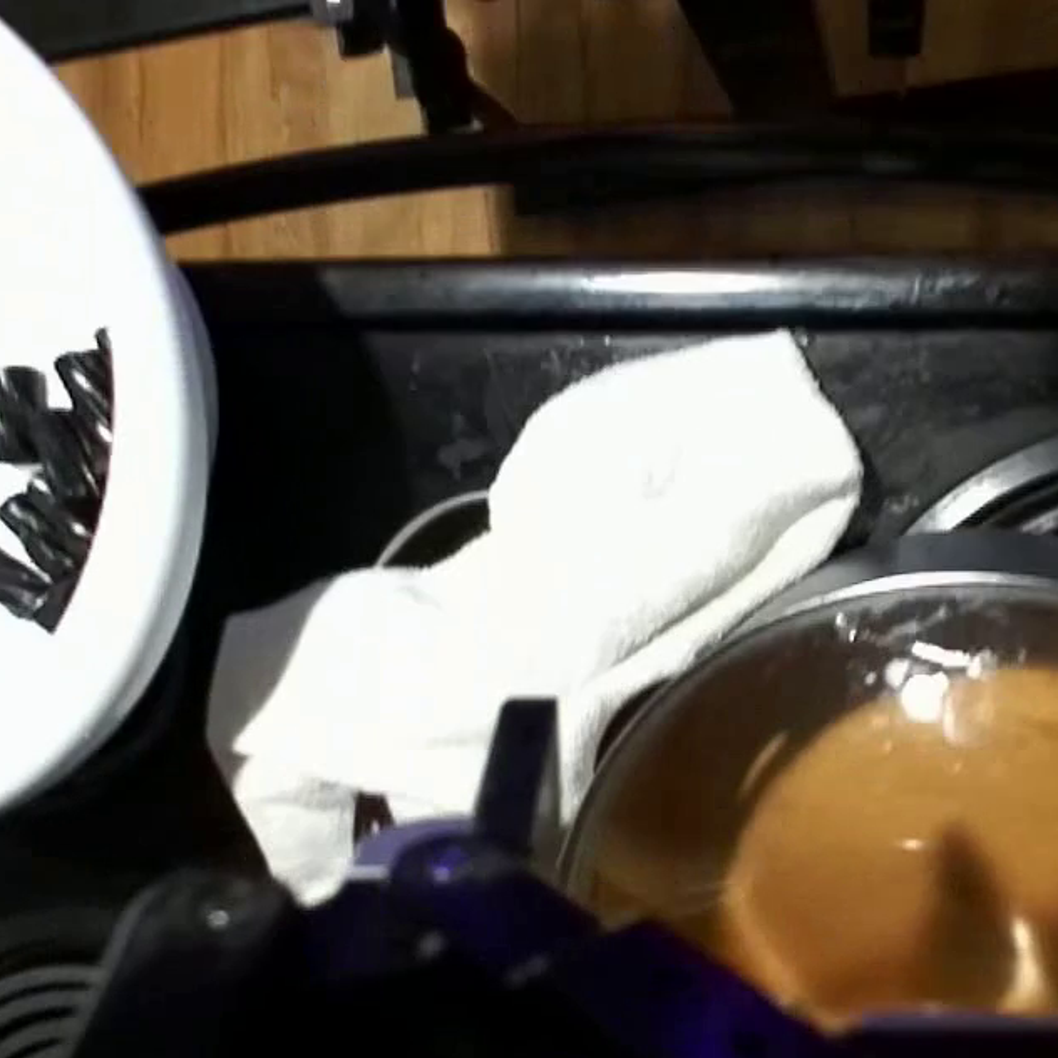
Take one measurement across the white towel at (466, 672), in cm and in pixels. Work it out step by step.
Actual span ≈ 25.8 cm
Opposite edges: (250, 823), (837, 416)
Span in pixels = √((837 - 250)² + (823 - 416)²) = 714 px
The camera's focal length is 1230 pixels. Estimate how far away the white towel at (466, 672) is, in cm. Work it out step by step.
Depth = focal length × actual span / span in pixels = 1230 × 25.8 / 714 = 44.4 cm
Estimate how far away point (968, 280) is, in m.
0.424
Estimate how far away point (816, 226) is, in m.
1.254
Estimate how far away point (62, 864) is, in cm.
51.7
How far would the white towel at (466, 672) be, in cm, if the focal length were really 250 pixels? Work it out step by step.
Depth = focal length × actual span / span in pixels = 250 × 25.8 / 714 = 9.0 cm
